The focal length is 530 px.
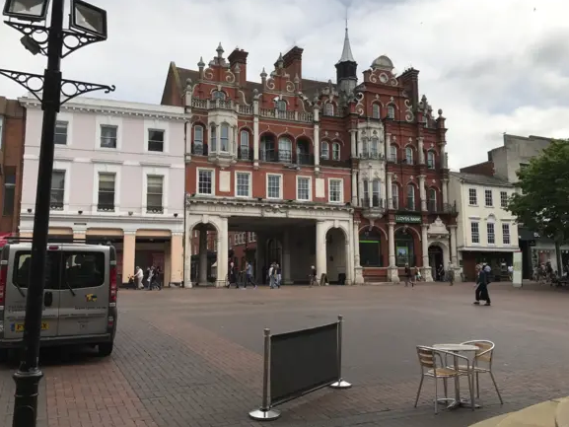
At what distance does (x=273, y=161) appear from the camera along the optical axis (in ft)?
142

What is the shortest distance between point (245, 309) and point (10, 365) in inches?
448

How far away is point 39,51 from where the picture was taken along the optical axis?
5539 millimetres

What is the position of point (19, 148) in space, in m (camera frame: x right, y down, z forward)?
(-17.45, -4.28, 34.95)

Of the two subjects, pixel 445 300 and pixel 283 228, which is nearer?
pixel 445 300

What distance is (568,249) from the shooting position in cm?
5781

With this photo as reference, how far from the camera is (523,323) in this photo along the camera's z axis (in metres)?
15.8

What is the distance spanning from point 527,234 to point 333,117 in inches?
986

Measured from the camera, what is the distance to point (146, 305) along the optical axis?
21.9 meters

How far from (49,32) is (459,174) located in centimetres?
5176

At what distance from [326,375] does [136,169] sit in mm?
32783

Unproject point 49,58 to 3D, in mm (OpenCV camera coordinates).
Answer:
(-2376, -1568, 5376)

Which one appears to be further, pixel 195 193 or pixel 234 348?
pixel 195 193

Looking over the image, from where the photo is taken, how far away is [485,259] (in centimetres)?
5297

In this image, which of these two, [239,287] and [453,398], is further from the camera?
[239,287]

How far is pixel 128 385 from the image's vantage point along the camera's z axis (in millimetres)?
8091

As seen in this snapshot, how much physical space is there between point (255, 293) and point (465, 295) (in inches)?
472

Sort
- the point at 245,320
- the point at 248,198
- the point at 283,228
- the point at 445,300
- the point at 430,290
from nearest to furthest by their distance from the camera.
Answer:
the point at 245,320
the point at 445,300
the point at 430,290
the point at 248,198
the point at 283,228

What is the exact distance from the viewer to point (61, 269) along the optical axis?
387 inches

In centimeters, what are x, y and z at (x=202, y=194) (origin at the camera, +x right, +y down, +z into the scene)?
(-618, -142, 3987)

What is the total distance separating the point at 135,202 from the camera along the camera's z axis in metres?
37.5

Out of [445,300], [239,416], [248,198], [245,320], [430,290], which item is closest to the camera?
[239,416]

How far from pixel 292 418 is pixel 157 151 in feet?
112
